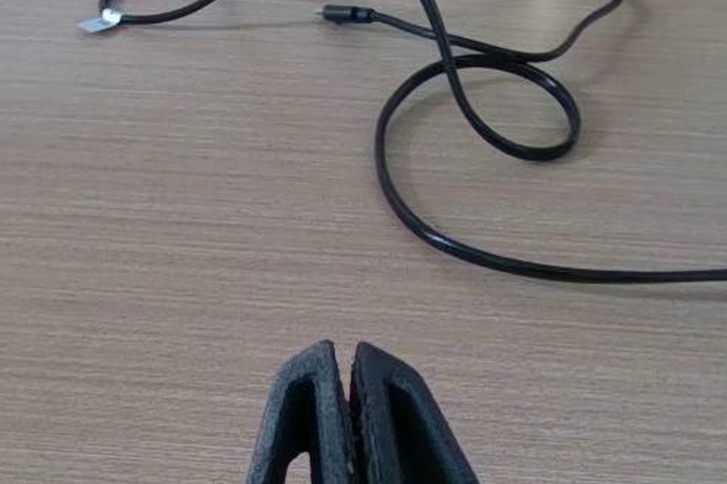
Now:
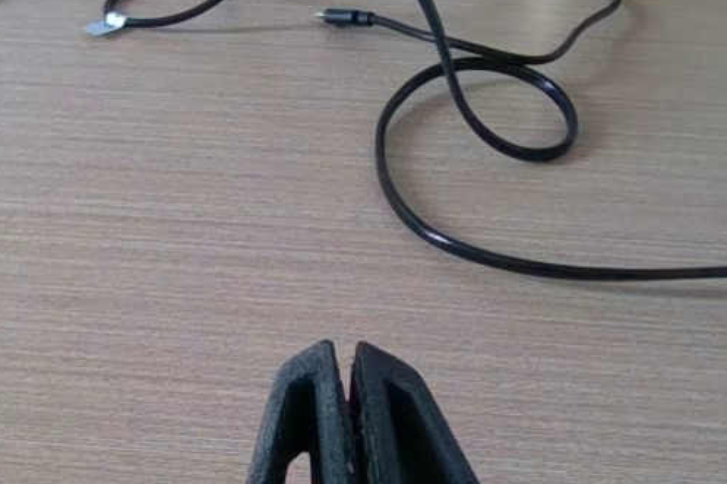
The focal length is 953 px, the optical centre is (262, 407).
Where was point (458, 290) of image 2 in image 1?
[459, 293]
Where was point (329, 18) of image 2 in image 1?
[328, 14]
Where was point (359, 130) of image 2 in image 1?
[357, 129]
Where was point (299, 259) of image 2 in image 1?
[297, 261]
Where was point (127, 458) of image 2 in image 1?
[123, 466]
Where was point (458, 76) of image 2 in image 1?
[459, 74]
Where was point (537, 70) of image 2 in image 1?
[539, 68]
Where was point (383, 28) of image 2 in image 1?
[383, 25]
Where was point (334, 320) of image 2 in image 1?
[333, 324]
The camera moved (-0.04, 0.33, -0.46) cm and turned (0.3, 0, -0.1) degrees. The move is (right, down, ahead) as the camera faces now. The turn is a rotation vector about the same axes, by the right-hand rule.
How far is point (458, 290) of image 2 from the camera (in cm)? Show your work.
In image 1: (459, 293)
Lens distortion: small
Without the rotation = (459, 293) rotated by (-0.3, 0, 0.1) degrees = (459, 298)
Shift in y = 298 − 290 = 8 px, too small to triangulate
Estimated depth ≈ 28.8 cm
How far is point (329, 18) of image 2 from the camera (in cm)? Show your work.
In image 1: (328, 14)
Lens distortion: small
Without the rotation = (328, 14) rotated by (-0.3, 0, 0.1) degrees = (329, 20)
Shift in y = 20 − 18 = 2 px, too small to triangulate
Estimated depth ≈ 39.4 cm
